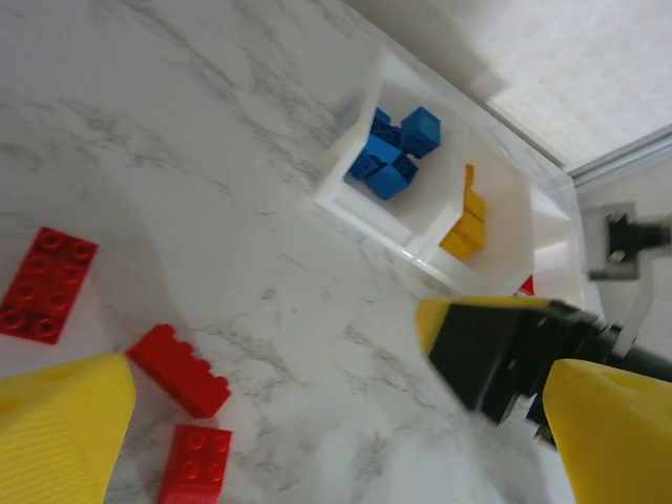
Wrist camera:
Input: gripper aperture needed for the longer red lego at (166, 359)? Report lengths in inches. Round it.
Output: Close to 1 inch.
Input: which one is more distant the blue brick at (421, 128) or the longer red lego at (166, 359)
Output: the blue brick
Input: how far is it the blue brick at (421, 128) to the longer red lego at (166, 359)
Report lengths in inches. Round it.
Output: I get 13 inches.
